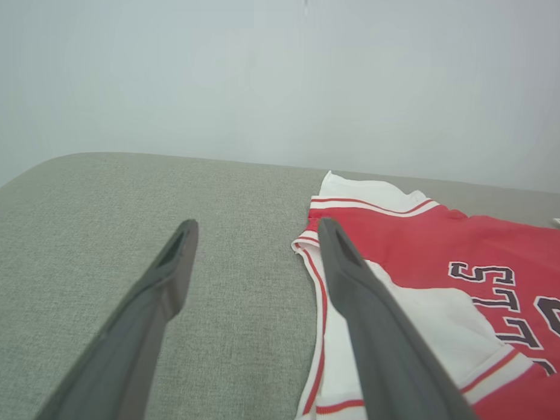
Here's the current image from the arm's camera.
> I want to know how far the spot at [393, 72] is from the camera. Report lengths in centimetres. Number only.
58.7
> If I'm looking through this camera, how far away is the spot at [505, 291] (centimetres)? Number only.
27.2
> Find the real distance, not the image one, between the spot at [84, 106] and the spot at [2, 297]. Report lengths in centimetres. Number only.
48.7
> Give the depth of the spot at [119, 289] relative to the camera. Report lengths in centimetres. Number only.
22.1
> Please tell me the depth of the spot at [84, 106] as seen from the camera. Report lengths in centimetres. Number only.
55.9
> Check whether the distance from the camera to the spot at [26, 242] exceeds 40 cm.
no
